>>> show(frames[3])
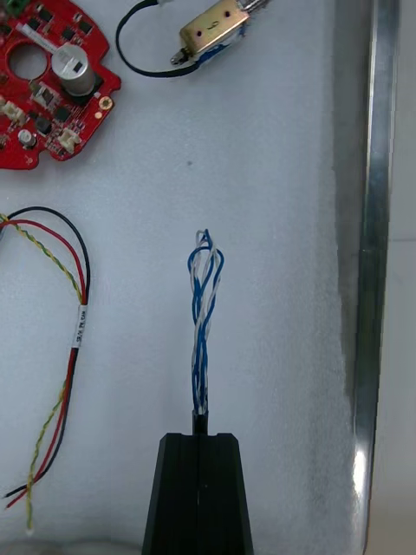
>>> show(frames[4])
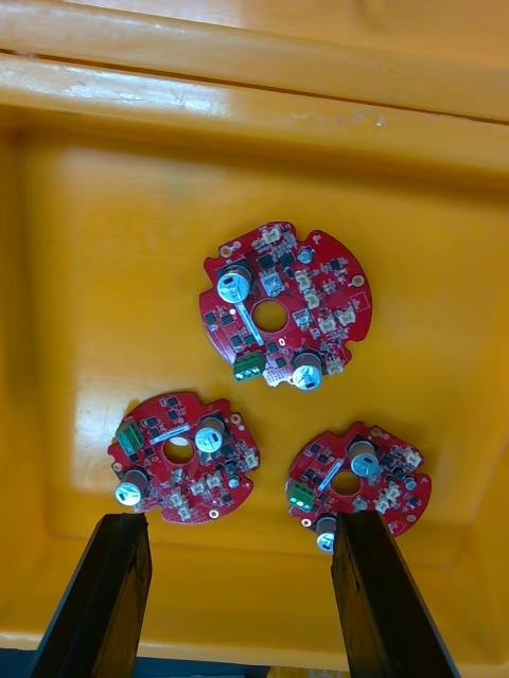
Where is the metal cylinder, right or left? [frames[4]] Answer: Left.
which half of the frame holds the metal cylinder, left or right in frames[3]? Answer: Left.
